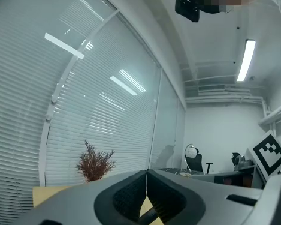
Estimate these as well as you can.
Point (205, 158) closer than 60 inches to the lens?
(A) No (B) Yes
(A)

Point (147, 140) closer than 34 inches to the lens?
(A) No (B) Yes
(A)

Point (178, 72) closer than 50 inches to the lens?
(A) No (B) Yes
(A)

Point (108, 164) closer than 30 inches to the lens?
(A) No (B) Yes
(B)

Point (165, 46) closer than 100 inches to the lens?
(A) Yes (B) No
(A)

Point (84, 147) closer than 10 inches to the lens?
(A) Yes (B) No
(B)

